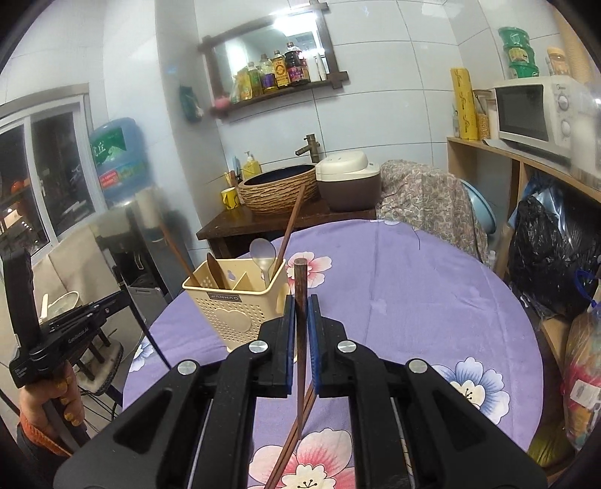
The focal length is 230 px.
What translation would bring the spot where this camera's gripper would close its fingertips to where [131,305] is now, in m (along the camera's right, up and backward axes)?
(-0.189, -0.033, -0.070)

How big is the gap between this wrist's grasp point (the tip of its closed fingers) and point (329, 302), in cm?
30.8

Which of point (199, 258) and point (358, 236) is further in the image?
point (199, 258)

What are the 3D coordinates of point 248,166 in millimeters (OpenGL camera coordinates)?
(-291, 425, -1203)

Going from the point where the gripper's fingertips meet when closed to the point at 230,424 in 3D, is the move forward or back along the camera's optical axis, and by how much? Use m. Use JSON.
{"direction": "back", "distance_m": 0.090}

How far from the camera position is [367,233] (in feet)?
1.939

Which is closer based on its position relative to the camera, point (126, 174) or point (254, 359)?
point (254, 359)

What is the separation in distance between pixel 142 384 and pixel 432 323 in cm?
52.4

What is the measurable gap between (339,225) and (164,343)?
53.9cm

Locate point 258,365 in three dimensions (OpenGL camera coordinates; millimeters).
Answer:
(-14, -39, -66)

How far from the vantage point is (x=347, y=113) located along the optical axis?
103.4 centimetres

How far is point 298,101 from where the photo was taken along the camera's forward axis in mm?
1049

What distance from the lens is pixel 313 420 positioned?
0.229 meters

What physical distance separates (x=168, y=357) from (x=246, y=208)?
0.880m

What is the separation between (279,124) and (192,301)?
1009mm

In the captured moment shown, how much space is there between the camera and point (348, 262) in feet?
1.699

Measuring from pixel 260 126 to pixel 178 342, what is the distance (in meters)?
1.136

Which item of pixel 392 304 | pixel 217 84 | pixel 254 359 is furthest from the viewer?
pixel 217 84

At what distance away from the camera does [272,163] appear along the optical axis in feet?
4.067

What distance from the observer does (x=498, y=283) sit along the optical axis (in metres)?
0.322

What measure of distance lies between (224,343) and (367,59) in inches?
51.10

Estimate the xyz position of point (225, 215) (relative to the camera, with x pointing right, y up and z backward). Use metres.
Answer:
(-0.383, 0.140, -1.128)

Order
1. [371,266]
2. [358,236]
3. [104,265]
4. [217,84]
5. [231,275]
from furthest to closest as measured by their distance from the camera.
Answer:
[217,84] → [104,265] → [358,236] → [371,266] → [231,275]

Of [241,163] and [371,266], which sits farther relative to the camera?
[241,163]

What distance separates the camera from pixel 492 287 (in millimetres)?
319

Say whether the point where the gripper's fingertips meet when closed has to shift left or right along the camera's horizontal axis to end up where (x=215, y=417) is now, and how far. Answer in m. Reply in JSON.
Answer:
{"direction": "left", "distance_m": 0.021}

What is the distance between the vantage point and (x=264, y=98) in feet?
3.341
